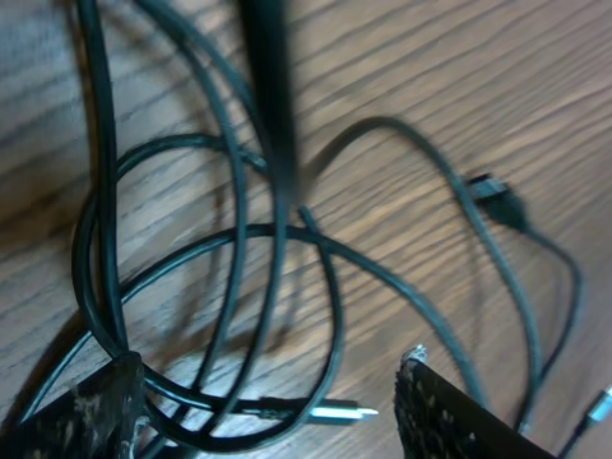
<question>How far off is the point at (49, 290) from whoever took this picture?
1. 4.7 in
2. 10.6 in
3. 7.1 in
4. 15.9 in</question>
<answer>1</answer>
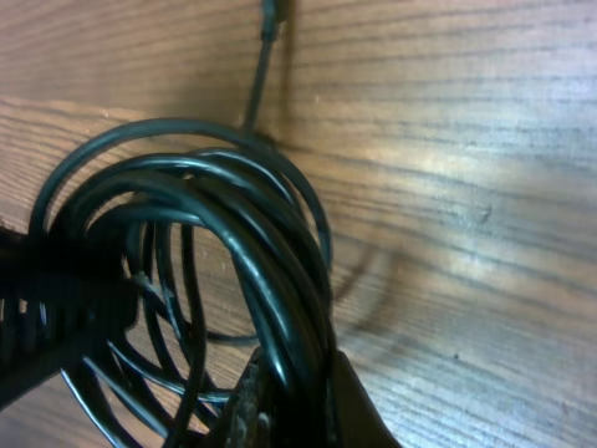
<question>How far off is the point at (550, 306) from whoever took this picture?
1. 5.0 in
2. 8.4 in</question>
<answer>1</answer>
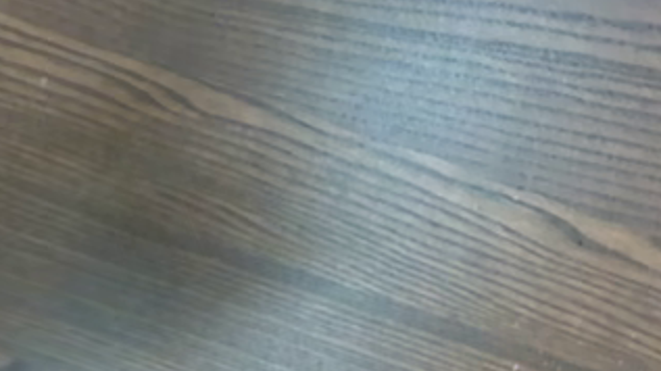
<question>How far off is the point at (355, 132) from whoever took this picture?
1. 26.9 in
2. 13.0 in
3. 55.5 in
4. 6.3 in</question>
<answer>2</answer>
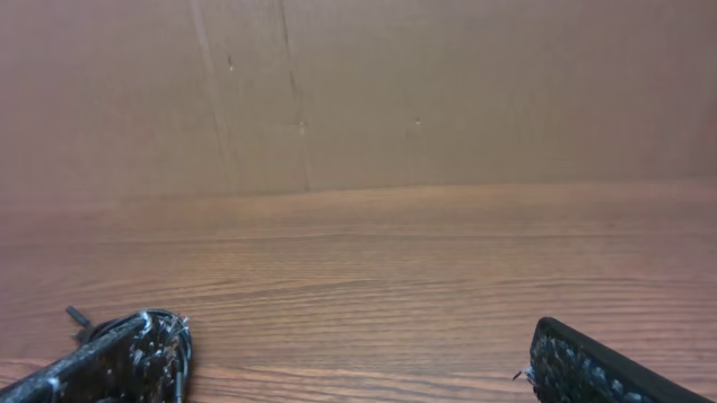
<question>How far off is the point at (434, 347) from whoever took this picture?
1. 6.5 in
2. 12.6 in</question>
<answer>2</answer>
